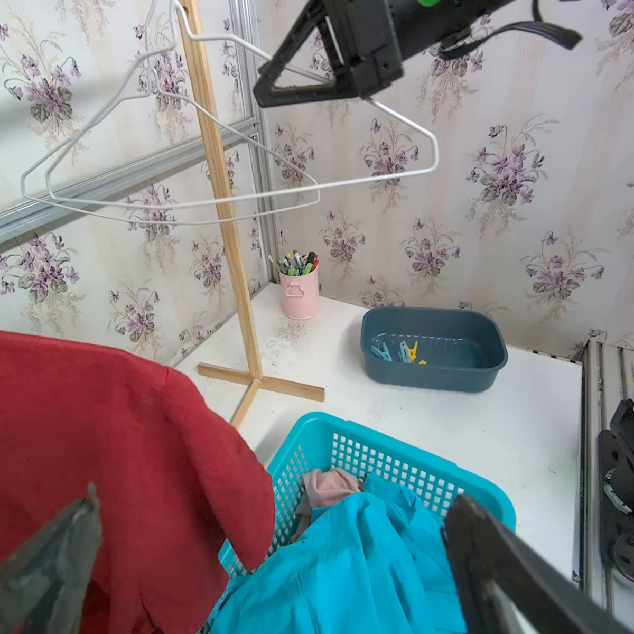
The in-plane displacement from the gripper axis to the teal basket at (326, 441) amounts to 8 cm right and 29 cm down.
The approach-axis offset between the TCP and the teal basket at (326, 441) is 31 cm.
